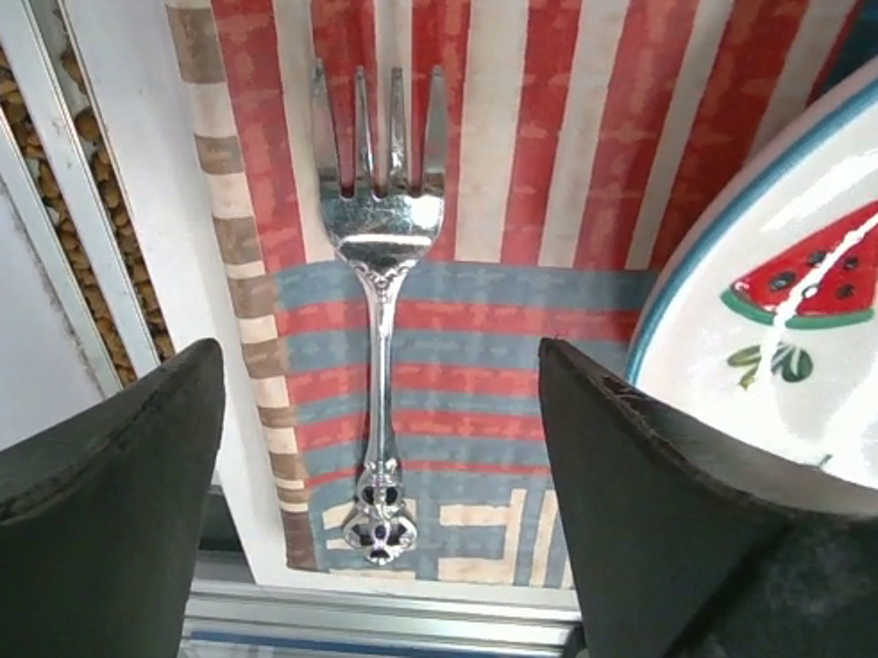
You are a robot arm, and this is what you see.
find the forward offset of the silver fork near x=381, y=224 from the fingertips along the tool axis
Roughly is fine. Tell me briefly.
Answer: Close to 2 cm.
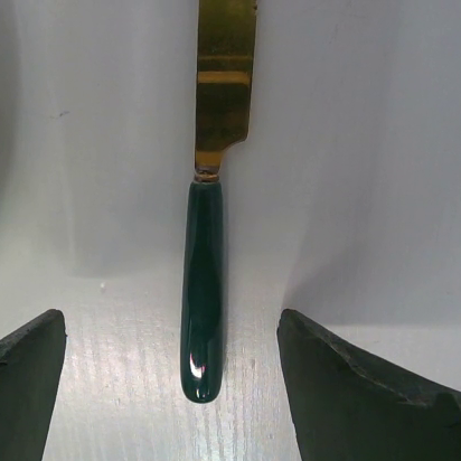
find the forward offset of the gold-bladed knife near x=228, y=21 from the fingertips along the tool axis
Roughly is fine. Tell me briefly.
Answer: Close to 5 cm.
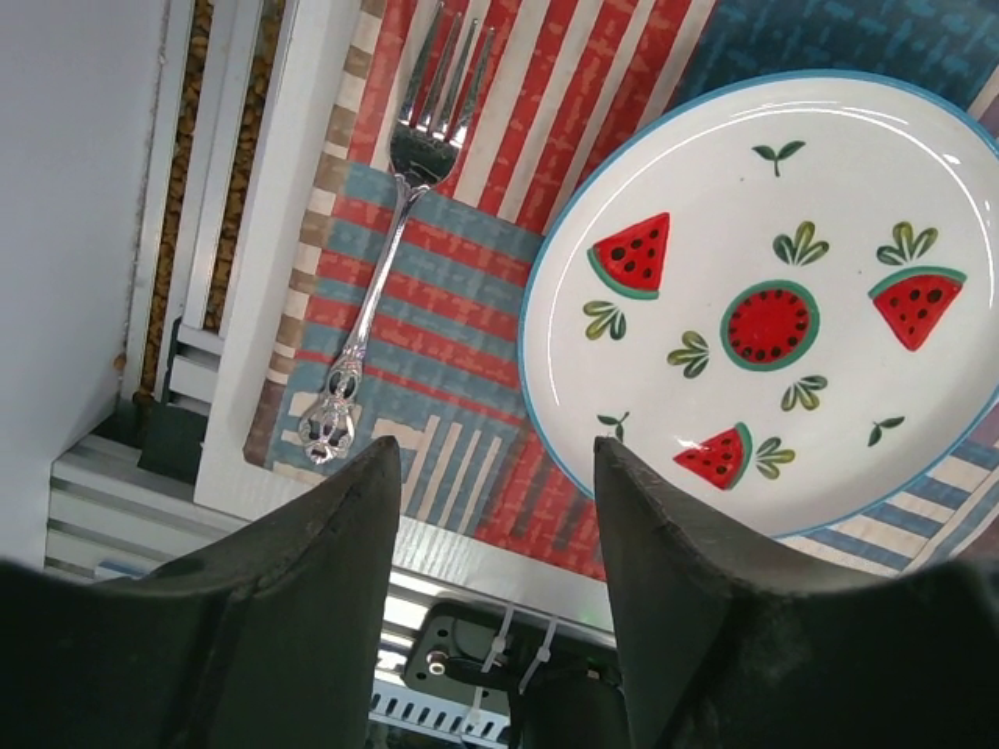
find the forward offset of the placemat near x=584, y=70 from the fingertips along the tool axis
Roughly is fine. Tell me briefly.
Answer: Close to 15 cm.
